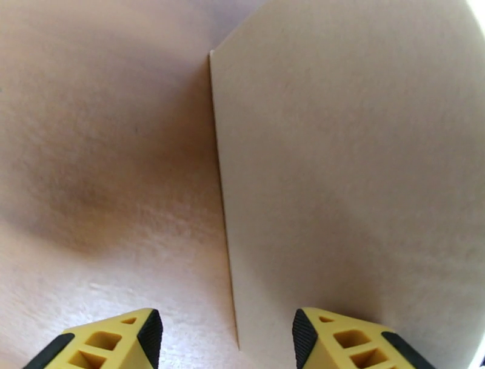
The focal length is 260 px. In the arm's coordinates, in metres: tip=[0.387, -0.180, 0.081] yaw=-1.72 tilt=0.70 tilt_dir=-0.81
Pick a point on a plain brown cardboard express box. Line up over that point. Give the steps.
Plain brown cardboard express box: at (349, 104)
Spot straight below the gripper: (179, 272)
Error right in the image ≈ 0.028 m
Error up in the image ≈ 0.079 m
Image right, in the arm's axes = (cos(yaw), sin(yaw)) = (cos(-1.72), sin(-1.72)) = (-0.149, -0.989)
Image up, in the arm's axes = (-sin(yaw), cos(yaw)) = (0.989, -0.149)
Move = error right × image right + error up × image up = 0.028 × (-0.149, -0.989) + 0.079 × (0.989, -0.149) = (0.074, -0.039) m
Target = tip + move = (0.387, -0.180) + (0.074, -0.039) = (0.461, -0.219) m
Length of the move = √(0.074² + (-0.039)²) = 0.084 m
Lined up before the move (within 0.02 m)? 0.084 ≥ 0.02, so no
